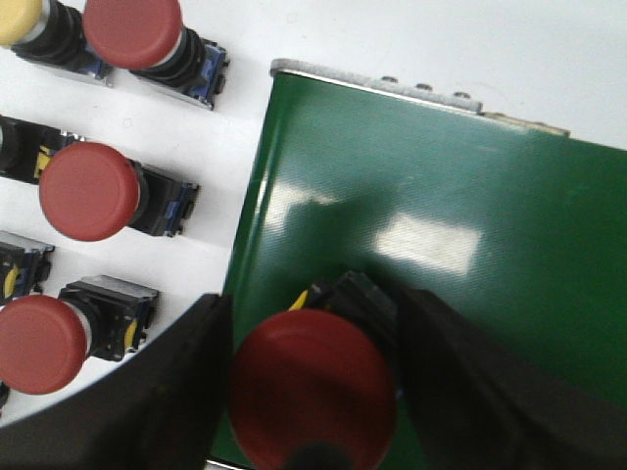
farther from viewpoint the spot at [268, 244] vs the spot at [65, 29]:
the spot at [65, 29]
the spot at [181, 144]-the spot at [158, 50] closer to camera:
the spot at [158, 50]
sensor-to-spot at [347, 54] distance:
0.251 meters
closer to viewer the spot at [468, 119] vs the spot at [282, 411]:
the spot at [282, 411]
